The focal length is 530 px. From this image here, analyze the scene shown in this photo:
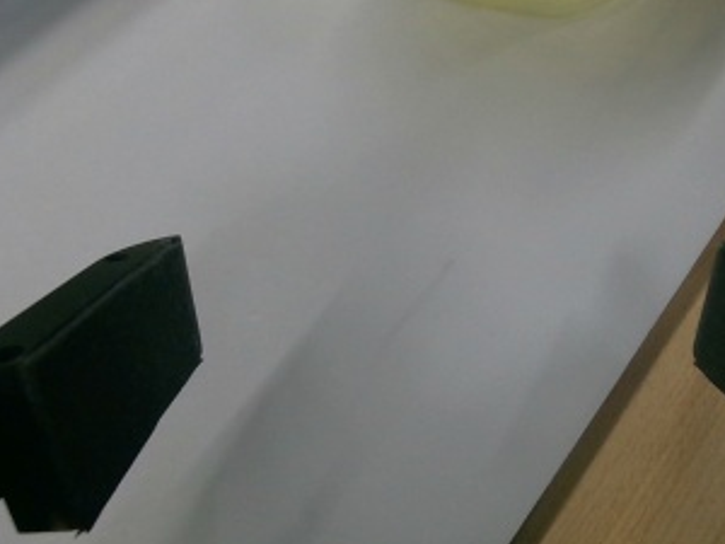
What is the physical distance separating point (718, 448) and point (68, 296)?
132mm

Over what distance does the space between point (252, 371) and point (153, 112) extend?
0.299 feet

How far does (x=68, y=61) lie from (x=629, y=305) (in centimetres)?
18.7

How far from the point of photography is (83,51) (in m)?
0.183

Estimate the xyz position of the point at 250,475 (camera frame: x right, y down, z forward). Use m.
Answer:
(-0.023, 0.043, 0.112)

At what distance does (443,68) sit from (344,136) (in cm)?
3.7

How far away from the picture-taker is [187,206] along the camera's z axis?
147mm

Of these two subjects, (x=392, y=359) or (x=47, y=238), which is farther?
(x=47, y=238)

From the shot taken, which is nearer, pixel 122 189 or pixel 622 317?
pixel 622 317

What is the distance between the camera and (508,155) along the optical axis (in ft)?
0.446

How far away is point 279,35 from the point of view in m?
0.171

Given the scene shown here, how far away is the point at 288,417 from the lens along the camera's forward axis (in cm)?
11.6

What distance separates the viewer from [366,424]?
0.112m

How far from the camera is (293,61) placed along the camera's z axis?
6.49 inches

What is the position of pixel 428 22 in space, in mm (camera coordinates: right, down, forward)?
(21, -78, 163)

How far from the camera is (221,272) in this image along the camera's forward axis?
13.6 cm

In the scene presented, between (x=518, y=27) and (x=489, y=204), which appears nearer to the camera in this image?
(x=489, y=204)

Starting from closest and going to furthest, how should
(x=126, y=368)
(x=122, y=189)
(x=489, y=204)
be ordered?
(x=126, y=368)
(x=489, y=204)
(x=122, y=189)

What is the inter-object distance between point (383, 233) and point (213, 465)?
0.065m

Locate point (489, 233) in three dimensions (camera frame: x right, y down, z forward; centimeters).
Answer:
(3.1, -1.0, 12.7)

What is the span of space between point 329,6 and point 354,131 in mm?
54

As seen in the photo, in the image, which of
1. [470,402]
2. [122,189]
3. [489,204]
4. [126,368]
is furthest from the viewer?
[122,189]

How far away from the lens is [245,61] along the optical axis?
0.168 meters
